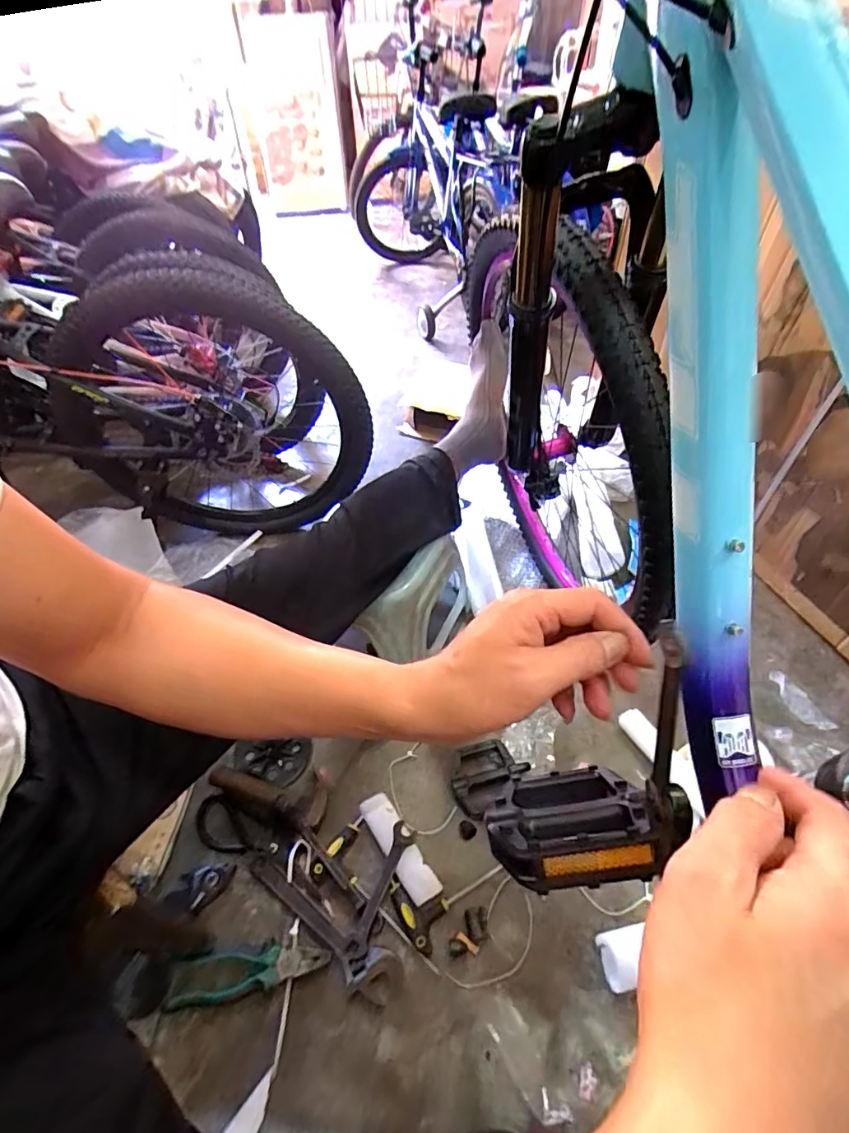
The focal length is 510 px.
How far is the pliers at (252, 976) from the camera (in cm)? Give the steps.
Edge pixels: (166, 992), (329, 955)
True size parallel to the image plane ≈ 20.4 cm
Apparent size = sqrt((329 - 166)^2 + (992 - 955)^2) = 167 px
Distance = focal length * true size / apparent size = 510 * 20.4 / 167 = 62.3 cm
